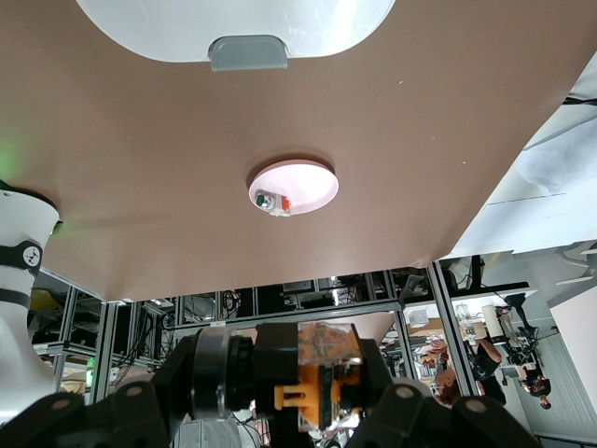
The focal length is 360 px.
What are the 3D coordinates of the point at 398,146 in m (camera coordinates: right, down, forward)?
(0.184, -0.155, 0.683)

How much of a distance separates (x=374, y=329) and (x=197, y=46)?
87.99 inches

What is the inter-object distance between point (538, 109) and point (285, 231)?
0.599m

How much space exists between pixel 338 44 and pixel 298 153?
36.7cm

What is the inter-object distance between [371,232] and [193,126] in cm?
60.4

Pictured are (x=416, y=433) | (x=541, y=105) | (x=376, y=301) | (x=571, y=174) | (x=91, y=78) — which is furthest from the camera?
(x=376, y=301)

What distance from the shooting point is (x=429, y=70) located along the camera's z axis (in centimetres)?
53.0

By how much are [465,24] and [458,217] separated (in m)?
0.614

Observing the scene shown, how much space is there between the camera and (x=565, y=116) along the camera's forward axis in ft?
2.157

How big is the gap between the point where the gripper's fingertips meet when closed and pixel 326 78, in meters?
0.458

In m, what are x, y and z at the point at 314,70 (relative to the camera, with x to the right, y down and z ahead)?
(0.019, -0.222, 0.509)

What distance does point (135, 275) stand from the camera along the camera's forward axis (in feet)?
3.638

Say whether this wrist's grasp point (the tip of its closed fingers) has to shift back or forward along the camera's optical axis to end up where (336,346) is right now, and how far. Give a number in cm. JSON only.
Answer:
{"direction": "back", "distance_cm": 2.9}

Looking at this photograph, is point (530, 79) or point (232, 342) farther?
point (530, 79)

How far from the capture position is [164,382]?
119 mm

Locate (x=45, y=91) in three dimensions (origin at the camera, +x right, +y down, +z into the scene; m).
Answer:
(-0.349, -0.186, 0.488)

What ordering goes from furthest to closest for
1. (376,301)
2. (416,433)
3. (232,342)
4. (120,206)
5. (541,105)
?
(376,301)
(120,206)
(541,105)
(232,342)
(416,433)

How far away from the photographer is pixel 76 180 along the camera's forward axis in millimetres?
665

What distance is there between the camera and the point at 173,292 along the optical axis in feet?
4.212

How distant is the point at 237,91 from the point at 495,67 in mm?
387

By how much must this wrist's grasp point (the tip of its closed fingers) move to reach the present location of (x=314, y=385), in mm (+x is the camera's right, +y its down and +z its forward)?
(15, -7, -37)

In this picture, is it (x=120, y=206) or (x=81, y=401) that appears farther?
(x=120, y=206)

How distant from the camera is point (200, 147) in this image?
62.7 centimetres

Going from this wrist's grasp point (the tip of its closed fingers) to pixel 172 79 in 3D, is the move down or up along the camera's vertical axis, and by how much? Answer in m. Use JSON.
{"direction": "up", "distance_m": 0.266}

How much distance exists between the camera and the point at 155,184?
704 mm

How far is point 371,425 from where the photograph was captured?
89 millimetres

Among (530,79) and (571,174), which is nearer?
(530,79)
